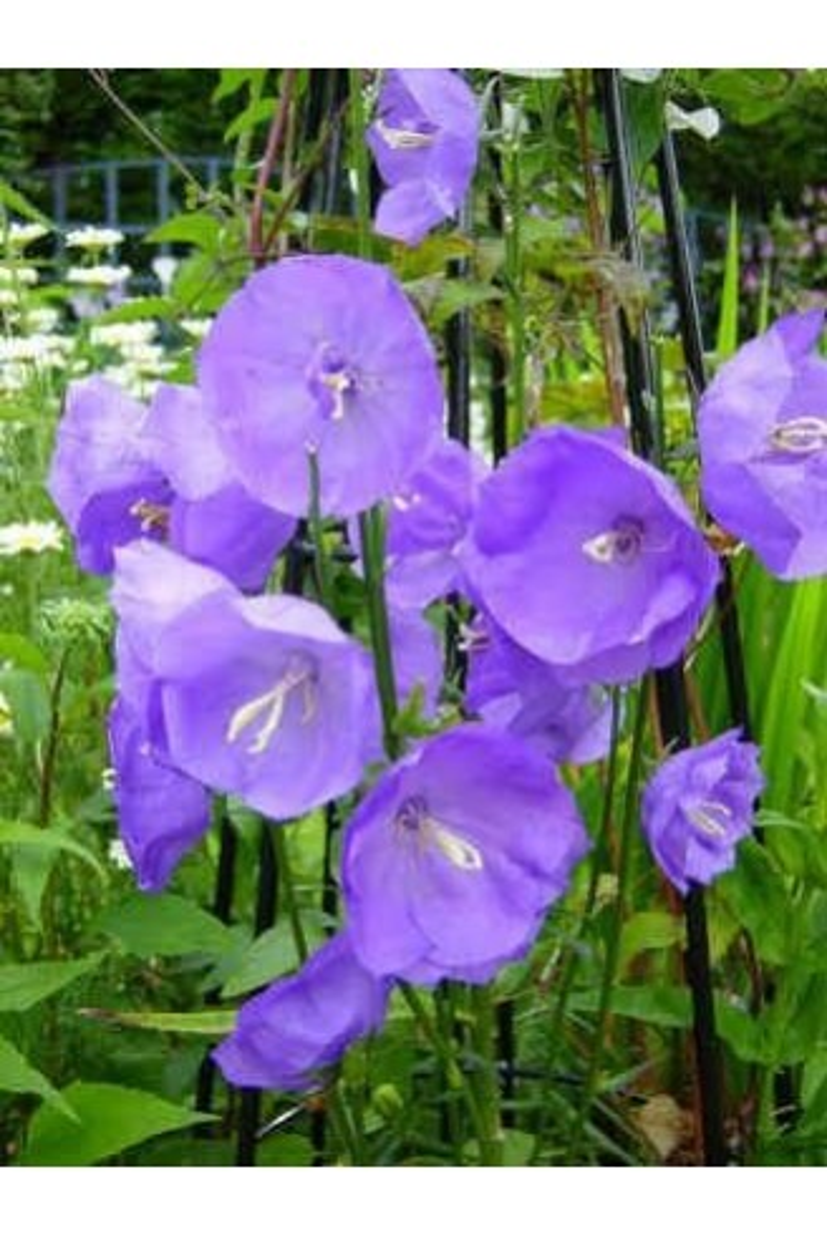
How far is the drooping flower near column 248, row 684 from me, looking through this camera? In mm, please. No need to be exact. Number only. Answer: 680
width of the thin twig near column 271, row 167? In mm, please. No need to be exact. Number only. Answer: 3
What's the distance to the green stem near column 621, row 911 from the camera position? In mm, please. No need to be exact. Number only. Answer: 785
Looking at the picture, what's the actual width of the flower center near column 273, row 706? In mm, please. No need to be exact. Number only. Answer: 11
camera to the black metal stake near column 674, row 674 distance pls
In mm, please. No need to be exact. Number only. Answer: 818
